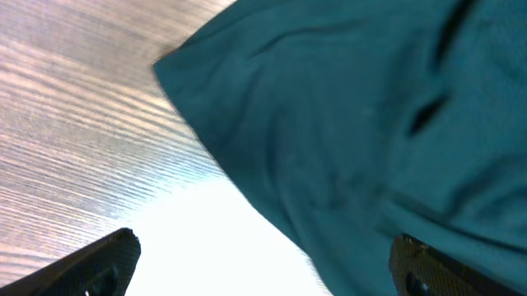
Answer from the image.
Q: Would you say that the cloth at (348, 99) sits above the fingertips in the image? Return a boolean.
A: True.
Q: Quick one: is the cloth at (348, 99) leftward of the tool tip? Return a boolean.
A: false
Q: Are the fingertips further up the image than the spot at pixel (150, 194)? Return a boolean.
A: False.
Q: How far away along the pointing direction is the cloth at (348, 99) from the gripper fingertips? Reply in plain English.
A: Along the tool axis, the cloth at (348, 99) sits beyond the tool tip by 150 millimetres.
